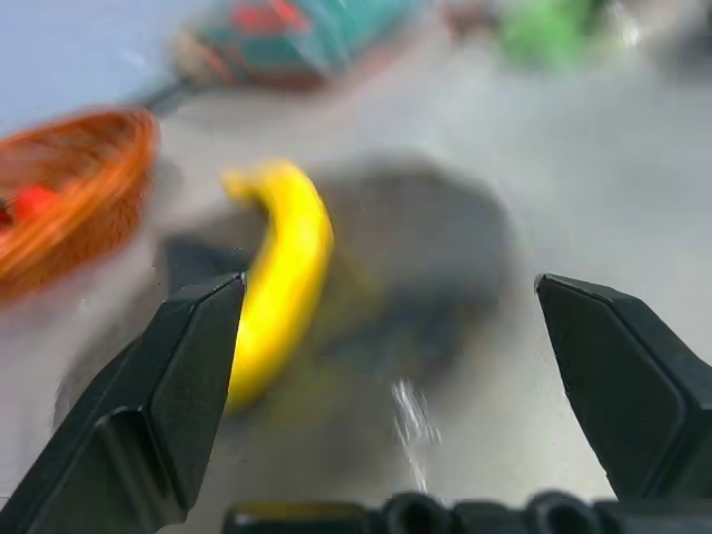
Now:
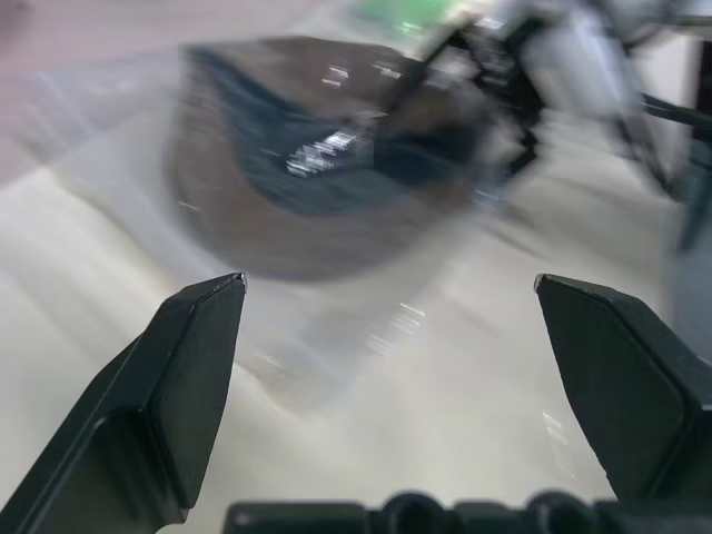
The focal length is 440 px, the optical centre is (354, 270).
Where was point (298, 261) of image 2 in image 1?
hidden
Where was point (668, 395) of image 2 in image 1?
on the gripper
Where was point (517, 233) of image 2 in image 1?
out of view
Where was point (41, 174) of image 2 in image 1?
hidden
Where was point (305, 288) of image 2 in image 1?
hidden
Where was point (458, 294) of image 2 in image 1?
out of view
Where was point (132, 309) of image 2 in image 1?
out of view
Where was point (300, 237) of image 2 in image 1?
hidden
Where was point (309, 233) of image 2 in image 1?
hidden
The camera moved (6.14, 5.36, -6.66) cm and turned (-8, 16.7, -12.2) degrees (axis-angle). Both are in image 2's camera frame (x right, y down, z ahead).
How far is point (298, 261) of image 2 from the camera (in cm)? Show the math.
Same point in image 1: hidden, so can't triangulate
Estimated depth ~ 24.4 cm
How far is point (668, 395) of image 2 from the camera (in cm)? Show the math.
Same point in image 1: it moves with the camera, so can't triangulate
Estimated depth ~ 6.1 cm
